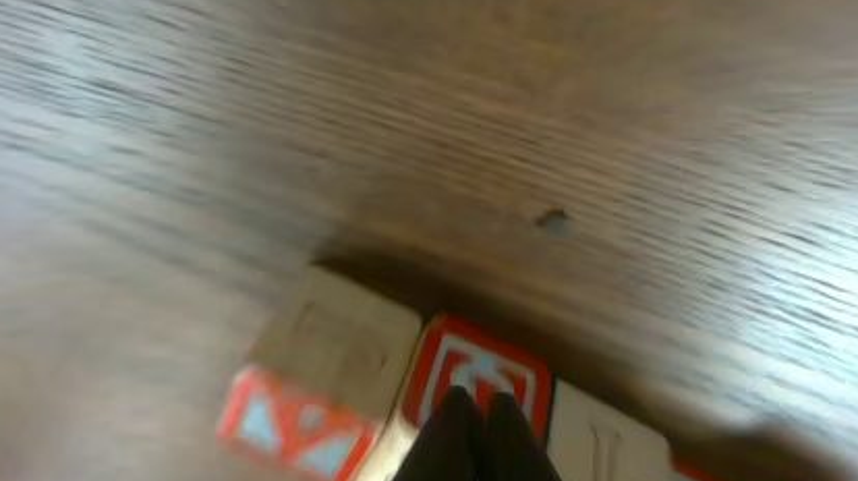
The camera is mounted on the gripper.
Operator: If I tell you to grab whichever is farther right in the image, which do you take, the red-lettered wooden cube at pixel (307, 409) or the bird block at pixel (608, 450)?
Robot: the bird block
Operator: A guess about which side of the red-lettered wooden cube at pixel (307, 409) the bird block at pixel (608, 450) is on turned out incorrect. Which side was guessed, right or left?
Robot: left
